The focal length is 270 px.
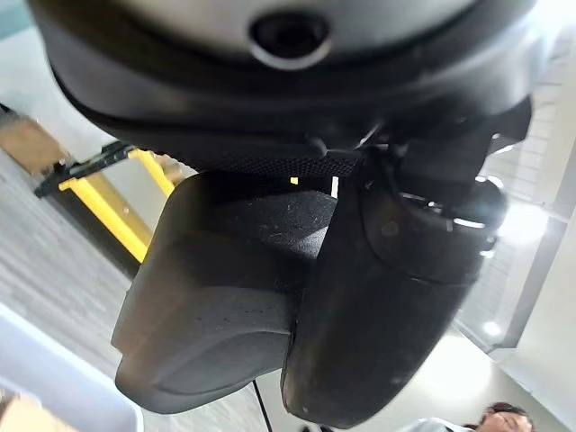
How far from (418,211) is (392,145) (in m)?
0.016

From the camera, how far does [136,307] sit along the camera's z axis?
0.100 m

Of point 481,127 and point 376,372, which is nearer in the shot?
point 481,127

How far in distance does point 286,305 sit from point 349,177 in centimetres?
4.4

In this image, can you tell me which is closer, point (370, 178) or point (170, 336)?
point (370, 178)

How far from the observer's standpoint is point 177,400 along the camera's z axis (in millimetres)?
124

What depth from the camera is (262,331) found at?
0.096 meters

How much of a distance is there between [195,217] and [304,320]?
0.153 feet

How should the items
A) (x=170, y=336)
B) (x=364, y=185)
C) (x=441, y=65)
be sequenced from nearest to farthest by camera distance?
(x=441, y=65)
(x=364, y=185)
(x=170, y=336)

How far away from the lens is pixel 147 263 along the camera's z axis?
0.308 feet

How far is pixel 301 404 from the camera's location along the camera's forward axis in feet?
0.302

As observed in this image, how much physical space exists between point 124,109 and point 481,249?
0.084 meters

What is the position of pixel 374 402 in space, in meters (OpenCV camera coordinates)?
(0.024, 0.054, 0.088)

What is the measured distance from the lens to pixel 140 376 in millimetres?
113

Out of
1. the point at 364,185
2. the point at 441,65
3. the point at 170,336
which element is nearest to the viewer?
the point at 441,65

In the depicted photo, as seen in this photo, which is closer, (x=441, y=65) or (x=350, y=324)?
(x=441, y=65)

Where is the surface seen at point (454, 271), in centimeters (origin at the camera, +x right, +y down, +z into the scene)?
(3.8, 1.0, 6.7)

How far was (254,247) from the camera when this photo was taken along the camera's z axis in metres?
0.084

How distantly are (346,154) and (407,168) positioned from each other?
17 mm

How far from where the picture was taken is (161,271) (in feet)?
0.292

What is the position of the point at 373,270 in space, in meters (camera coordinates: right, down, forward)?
(0.019, 0.010, 0.069)

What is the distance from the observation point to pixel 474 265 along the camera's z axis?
6.7 cm

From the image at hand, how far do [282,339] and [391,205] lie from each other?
6.5cm
